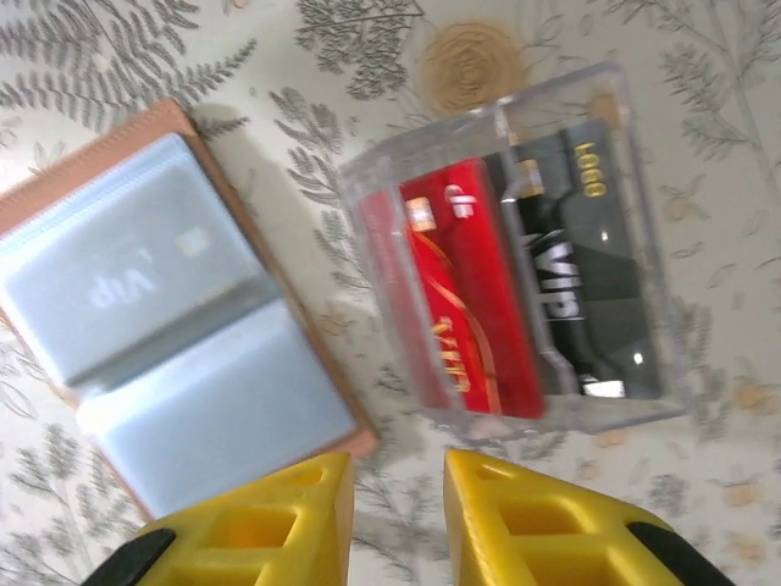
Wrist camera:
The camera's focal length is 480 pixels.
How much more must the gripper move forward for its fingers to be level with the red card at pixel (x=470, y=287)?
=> The forward distance from the fingertips along the gripper's axis to the red card at pixel (x=470, y=287) is 2.9 inches.
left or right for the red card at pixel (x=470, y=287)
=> The lateral correction needed for the red card at pixel (x=470, y=287) is to the right.
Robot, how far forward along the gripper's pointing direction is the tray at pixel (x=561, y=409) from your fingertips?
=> For the fingertips to be even with the tray at pixel (x=561, y=409), the arm must advance 2.0 inches.
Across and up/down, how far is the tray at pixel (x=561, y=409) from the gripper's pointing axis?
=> To center the tray at pixel (x=561, y=409) on the tool axis, the gripper moves 2.1 inches right and 1.0 inches down.
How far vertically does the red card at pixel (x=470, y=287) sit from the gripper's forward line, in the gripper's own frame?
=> Relative to where the jaws point in the wrist view, the red card at pixel (x=470, y=287) is 0.3 inches up.
